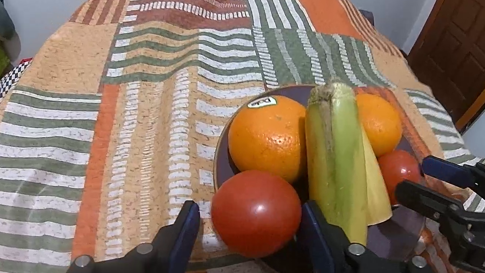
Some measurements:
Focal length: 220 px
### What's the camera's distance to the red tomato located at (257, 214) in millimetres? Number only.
98

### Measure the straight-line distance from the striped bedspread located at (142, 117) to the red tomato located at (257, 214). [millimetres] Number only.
166

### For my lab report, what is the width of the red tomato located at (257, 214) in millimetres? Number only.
45

